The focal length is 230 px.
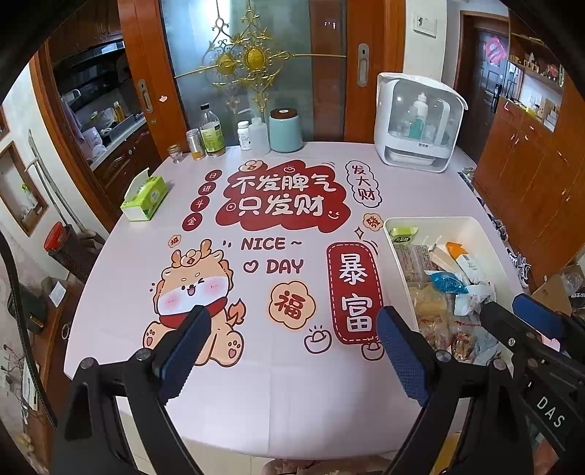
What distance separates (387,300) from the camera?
1.218ft

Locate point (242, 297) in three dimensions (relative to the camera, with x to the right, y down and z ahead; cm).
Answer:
(-8.8, 9.0, 39.5)

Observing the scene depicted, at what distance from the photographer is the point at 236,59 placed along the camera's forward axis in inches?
21.00

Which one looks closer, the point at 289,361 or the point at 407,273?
the point at 289,361

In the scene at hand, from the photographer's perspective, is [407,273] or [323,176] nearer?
[407,273]

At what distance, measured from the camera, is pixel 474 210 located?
0.501 metres

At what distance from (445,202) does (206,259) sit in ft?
2.110

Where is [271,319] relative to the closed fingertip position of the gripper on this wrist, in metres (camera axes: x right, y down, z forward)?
(-0.033, 0.087, 0.236)

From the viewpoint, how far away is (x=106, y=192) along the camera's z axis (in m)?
1.086

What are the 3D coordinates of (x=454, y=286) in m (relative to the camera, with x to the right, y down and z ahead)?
(0.266, 0.063, 0.291)

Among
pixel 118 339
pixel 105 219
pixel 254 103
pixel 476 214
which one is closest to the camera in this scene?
pixel 118 339

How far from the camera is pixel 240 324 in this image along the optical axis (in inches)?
14.29

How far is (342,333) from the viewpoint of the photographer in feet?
1.124

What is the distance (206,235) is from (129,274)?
0.730ft

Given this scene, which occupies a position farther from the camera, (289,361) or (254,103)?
(254,103)

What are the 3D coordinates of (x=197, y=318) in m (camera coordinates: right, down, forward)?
(-0.045, 0.034, 0.098)

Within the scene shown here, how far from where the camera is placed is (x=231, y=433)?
0.801 feet

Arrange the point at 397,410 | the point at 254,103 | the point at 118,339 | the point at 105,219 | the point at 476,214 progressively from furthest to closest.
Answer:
the point at 105,219 > the point at 254,103 > the point at 476,214 > the point at 118,339 > the point at 397,410

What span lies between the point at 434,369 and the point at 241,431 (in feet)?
1.060

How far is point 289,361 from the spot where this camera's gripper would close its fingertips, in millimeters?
237

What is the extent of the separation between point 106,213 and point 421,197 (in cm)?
166.2

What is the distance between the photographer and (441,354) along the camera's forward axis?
0.221ft

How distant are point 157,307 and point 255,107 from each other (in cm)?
70.1

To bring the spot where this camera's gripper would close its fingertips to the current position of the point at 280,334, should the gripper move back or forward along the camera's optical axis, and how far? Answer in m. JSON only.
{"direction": "forward", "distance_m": 0.219}

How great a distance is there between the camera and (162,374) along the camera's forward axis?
61mm

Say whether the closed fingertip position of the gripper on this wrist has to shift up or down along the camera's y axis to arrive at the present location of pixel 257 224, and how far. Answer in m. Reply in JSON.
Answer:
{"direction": "up", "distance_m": 0.088}

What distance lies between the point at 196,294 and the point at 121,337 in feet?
0.670
